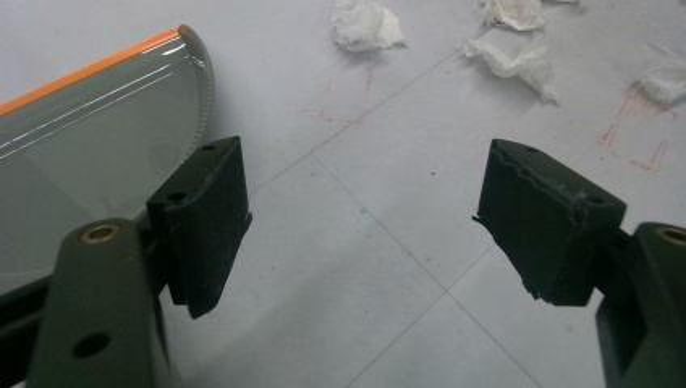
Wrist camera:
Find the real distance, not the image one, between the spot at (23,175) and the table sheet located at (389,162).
18.9 centimeters
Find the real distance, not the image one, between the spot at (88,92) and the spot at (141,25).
6.7 centimeters
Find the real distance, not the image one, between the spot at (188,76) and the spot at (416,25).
14.6 centimeters
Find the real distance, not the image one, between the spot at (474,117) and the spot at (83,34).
25.9 centimeters
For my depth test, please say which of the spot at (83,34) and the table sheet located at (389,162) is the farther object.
the spot at (83,34)
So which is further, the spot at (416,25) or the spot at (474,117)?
the spot at (416,25)
